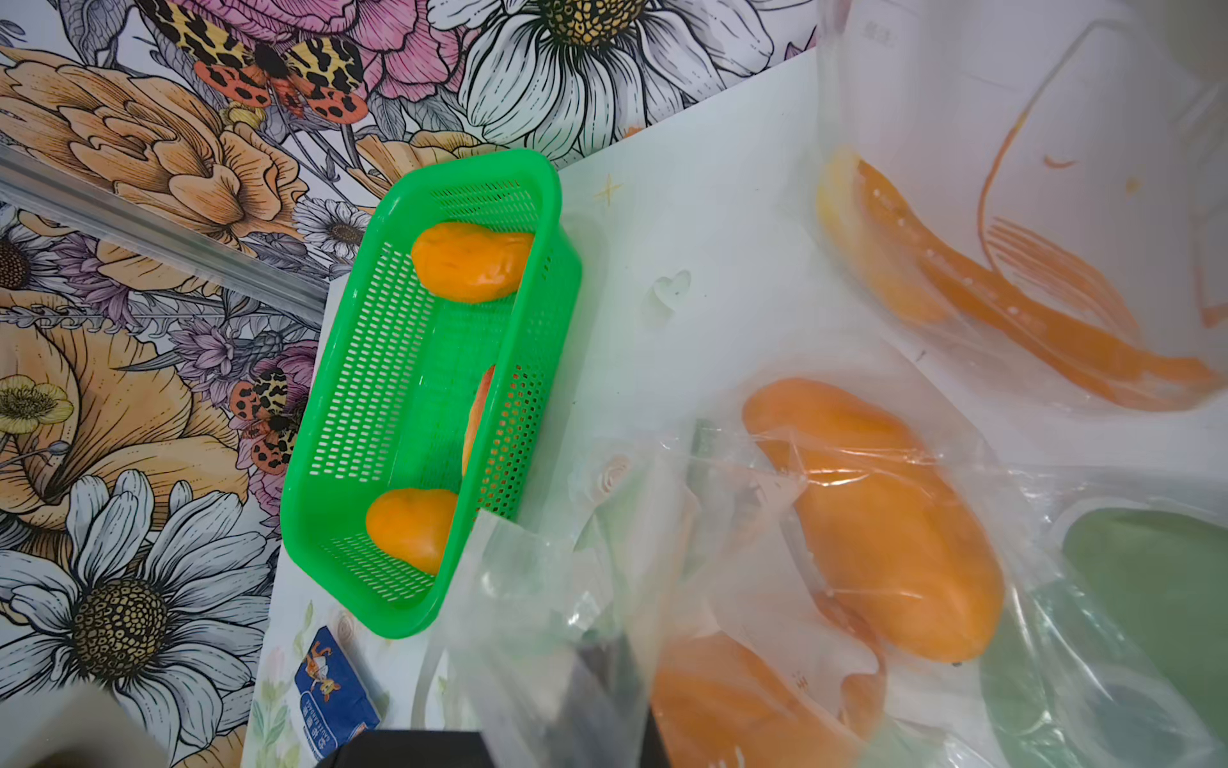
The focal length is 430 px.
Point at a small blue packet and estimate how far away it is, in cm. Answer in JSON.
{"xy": [334, 702], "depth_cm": 41.8}
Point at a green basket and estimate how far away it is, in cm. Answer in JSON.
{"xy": [411, 353], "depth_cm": 49.5}
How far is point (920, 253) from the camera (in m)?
0.187
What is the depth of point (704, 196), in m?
0.367
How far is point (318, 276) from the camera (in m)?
0.659
